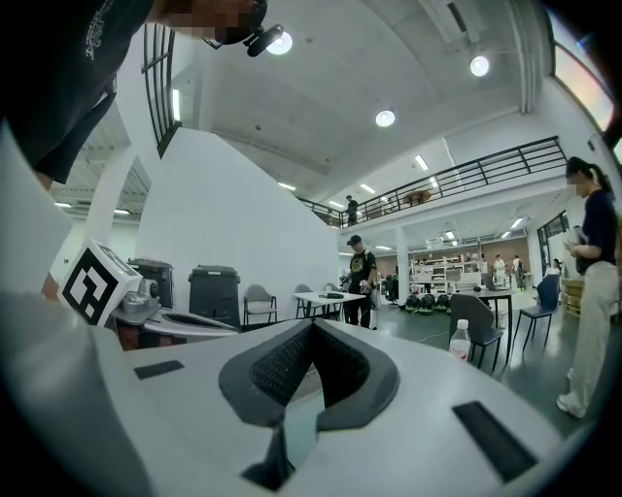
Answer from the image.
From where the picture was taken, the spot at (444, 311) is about two hundred fifty-one centimetres away.
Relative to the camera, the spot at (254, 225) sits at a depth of two hundred forty-four centimetres.
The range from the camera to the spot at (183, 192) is one hundred seventy-seven centimetres.
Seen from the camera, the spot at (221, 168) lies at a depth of two hundred seventeen centimetres.
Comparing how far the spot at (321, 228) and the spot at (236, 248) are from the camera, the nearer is the spot at (236, 248).
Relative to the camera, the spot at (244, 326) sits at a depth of one hundred ninety-seven centimetres.
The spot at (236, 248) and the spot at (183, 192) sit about one hundred twenty-five centimetres from each other.
